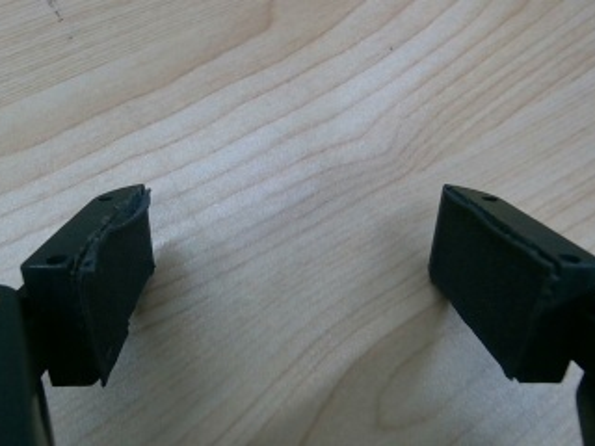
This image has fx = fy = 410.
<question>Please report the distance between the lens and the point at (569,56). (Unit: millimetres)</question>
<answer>146</answer>
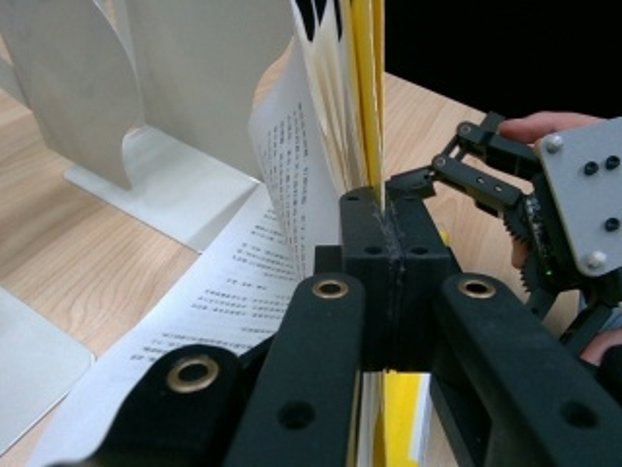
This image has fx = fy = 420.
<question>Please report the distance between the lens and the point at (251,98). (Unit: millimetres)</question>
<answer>301</answer>
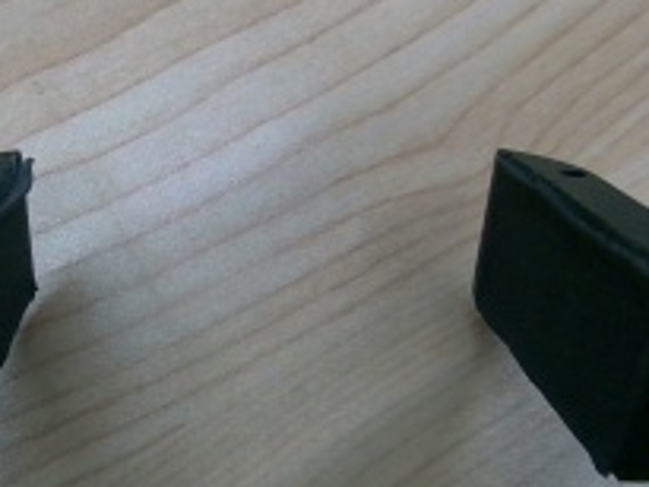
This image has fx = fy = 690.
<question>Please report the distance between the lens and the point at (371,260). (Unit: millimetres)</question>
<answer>113</answer>
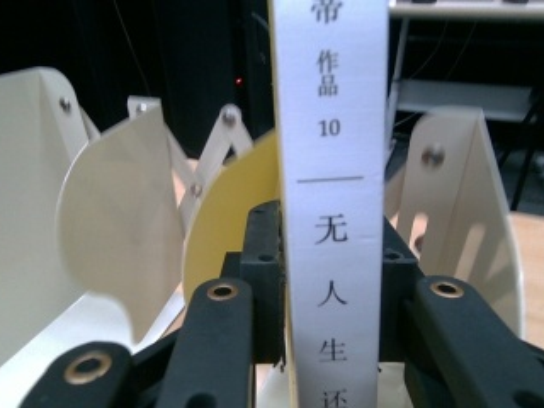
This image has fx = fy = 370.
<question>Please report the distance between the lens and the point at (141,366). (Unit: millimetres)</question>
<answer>62</answer>
